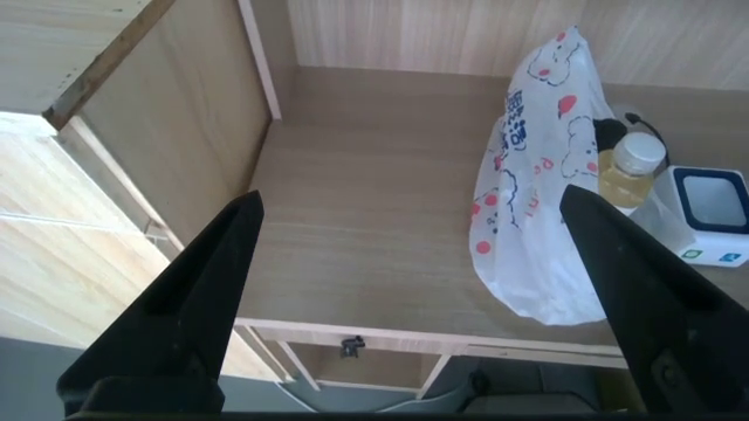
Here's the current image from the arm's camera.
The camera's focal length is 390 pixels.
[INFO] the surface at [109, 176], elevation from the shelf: 7.1 in
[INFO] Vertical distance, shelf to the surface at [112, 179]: 6.9 in
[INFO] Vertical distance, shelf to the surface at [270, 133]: 0.0 in
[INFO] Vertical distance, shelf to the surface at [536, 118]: 4.8 in
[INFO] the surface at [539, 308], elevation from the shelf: 1.4 in
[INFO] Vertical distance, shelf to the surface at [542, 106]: 5.0 in
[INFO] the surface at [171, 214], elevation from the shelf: 3.8 in
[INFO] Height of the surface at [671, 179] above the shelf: 2.4 in
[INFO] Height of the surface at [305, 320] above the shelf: 0.0 in
